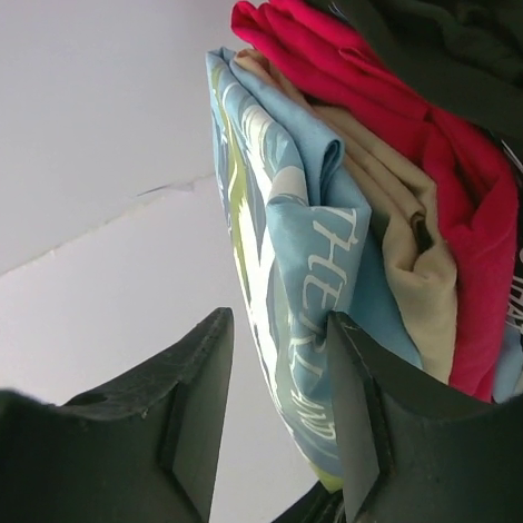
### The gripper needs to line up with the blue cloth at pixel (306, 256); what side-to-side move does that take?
0.9 centimeters right

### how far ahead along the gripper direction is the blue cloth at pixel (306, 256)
approximately 0.9 centimeters

